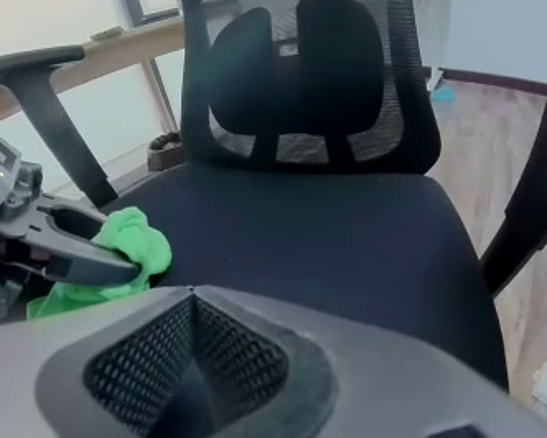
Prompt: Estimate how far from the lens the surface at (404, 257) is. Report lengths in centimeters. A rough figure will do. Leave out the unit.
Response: 23

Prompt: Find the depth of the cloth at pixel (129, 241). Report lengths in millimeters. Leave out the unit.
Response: 185

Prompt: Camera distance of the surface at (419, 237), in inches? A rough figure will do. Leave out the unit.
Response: 10

